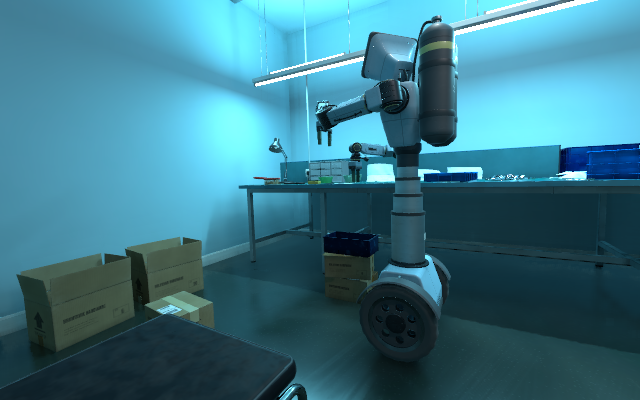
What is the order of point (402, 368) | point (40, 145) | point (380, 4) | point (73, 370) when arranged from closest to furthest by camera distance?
point (73, 370) → point (402, 368) → point (40, 145) → point (380, 4)

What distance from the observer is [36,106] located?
1.639m

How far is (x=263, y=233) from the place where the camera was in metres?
3.388

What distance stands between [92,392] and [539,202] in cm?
319.5

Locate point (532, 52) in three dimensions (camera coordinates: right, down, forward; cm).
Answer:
(189.2, -131.3, 250.0)

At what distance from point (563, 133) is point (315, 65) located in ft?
7.355

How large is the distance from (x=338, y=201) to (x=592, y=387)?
8.970 feet

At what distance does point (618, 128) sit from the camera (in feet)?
7.467

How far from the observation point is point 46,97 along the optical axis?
1676 millimetres

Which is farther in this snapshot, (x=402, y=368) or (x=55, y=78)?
(x=55, y=78)

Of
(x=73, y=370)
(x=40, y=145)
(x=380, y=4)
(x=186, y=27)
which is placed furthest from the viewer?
(x=380, y=4)

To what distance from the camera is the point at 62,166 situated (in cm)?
174.5

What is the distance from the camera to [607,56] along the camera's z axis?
2271 mm

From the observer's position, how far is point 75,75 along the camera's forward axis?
5.887 feet

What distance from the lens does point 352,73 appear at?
10.942 feet

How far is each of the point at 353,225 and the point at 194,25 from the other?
263.1 centimetres

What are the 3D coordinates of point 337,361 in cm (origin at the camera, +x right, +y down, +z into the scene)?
(7.7, 70.8, 123.2)

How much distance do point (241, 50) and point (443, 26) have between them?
98.88 inches

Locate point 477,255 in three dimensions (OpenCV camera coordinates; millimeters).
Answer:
(1528, 539, 2725)

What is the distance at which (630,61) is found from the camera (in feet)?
7.251

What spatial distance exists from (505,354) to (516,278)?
3.594 feet

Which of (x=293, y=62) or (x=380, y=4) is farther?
(x=293, y=62)

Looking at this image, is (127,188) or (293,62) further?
(293,62)
